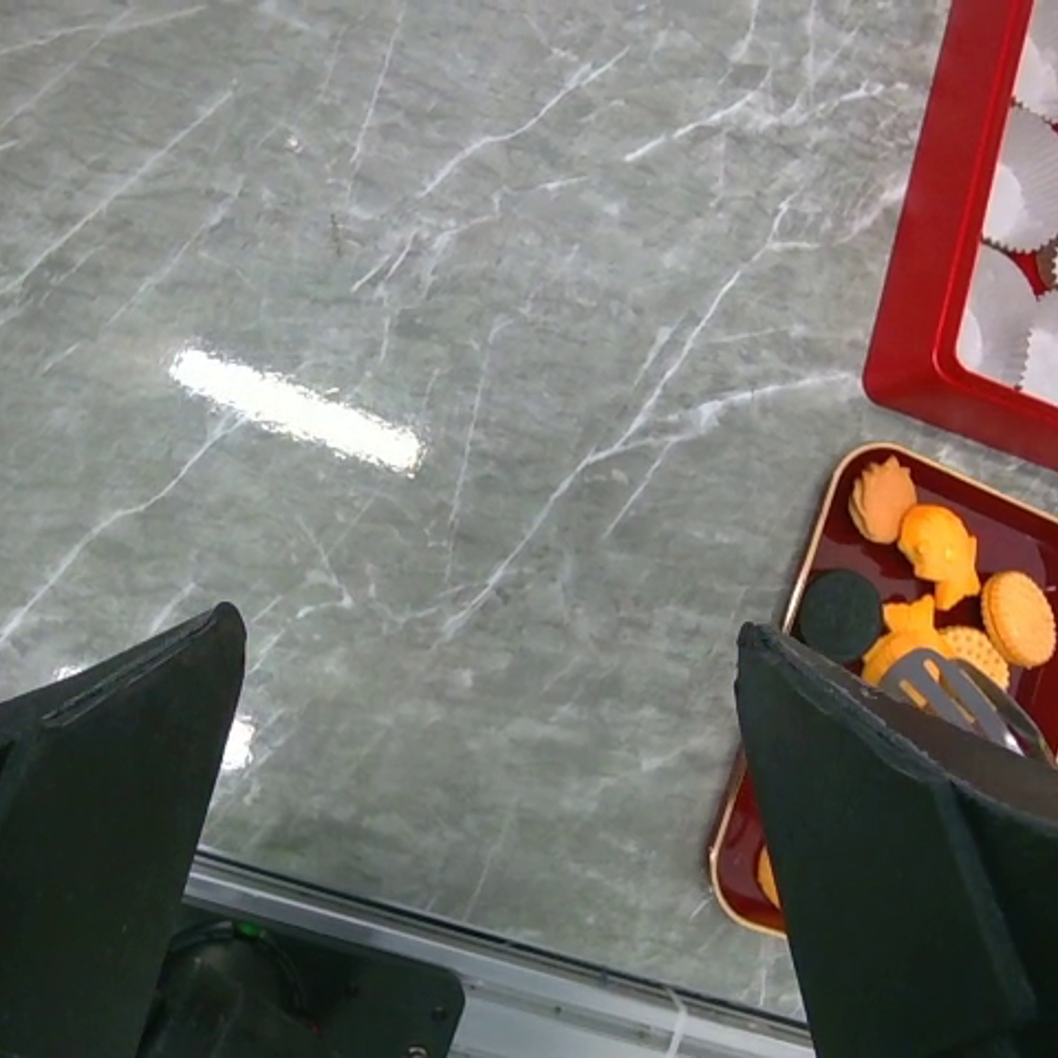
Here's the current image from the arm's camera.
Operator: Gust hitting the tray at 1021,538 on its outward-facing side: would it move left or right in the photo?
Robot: left
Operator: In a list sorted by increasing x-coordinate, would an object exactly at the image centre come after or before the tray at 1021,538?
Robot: before
